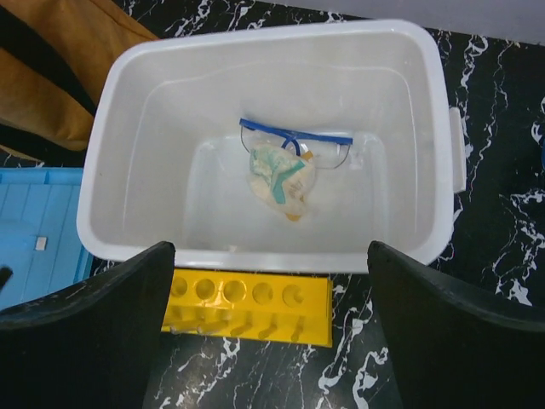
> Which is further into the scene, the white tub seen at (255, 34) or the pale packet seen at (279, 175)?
The pale packet.
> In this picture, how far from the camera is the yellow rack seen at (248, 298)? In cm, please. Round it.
35 cm.
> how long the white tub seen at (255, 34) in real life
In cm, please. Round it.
33 cm.
